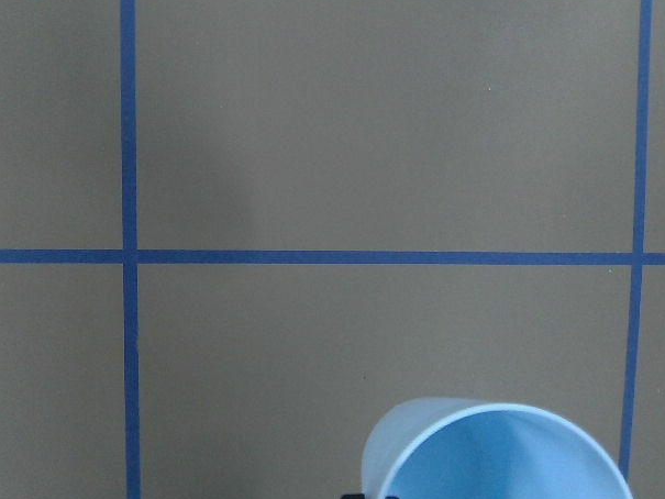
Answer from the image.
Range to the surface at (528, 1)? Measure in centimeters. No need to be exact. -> Roughly 39 centimeters
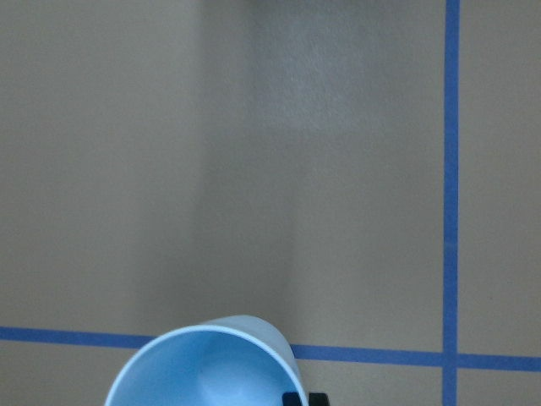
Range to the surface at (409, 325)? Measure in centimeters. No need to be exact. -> Roughly 28 centimeters
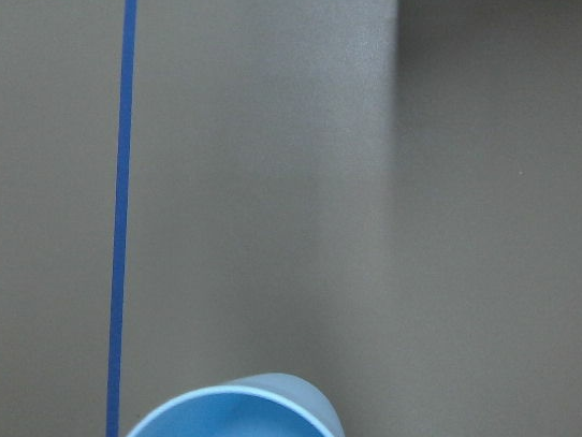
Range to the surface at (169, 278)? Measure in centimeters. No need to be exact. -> Roughly 39 centimeters
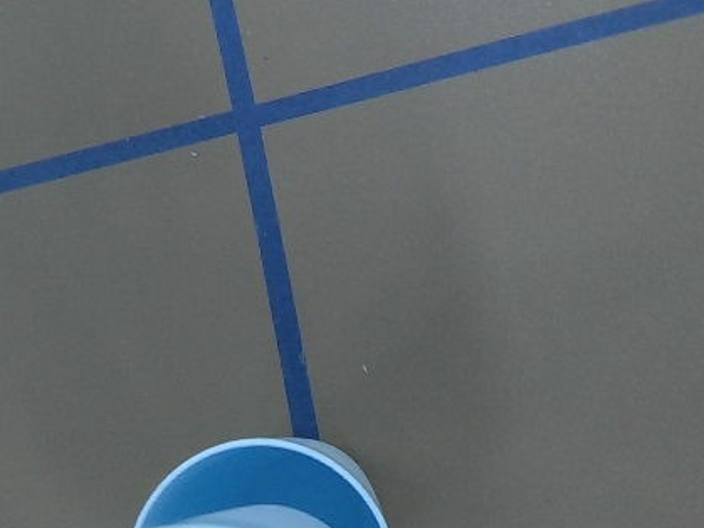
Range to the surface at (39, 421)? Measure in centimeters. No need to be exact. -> Roughly 31 centimeters
